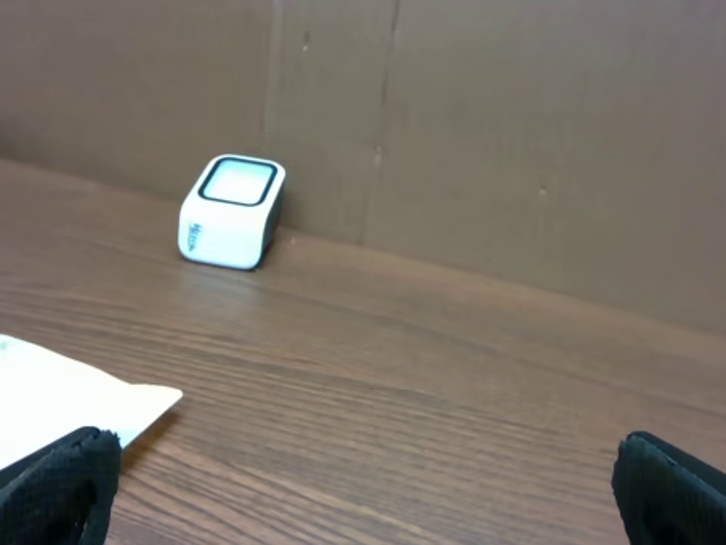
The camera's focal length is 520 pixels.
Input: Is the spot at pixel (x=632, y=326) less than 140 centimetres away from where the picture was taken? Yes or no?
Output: Yes.
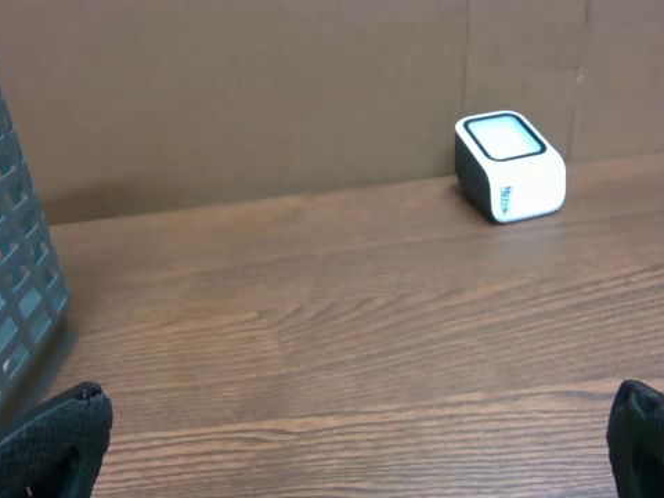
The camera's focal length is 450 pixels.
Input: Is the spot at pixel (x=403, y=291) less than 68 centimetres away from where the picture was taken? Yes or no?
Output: Yes.
